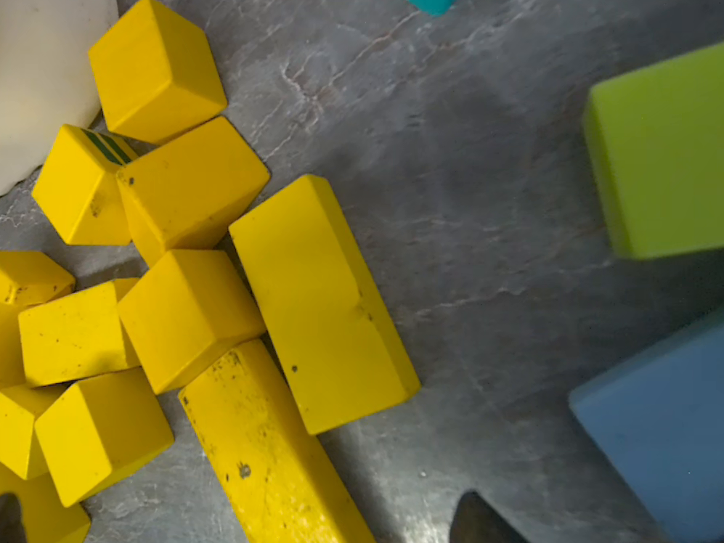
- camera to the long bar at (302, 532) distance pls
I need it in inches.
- approximately 5.4 in
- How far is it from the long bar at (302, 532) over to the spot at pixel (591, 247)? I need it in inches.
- approximately 3.9 in
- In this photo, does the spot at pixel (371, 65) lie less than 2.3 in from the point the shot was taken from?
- no
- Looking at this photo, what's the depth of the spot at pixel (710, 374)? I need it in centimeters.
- approximately 11.0 cm
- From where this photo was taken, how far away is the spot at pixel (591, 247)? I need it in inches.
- approximately 5.1 in
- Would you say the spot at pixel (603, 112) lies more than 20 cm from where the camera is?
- no
